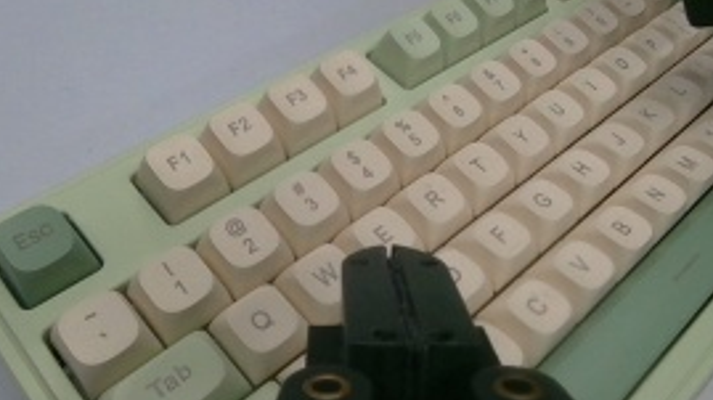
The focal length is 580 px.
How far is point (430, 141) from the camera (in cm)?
15.3
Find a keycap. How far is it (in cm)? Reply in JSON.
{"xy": [46, 258], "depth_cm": 12.2}
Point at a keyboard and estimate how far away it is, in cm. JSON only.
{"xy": [616, 152], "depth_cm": 16.1}
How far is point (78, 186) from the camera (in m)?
0.14
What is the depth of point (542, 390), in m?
0.07
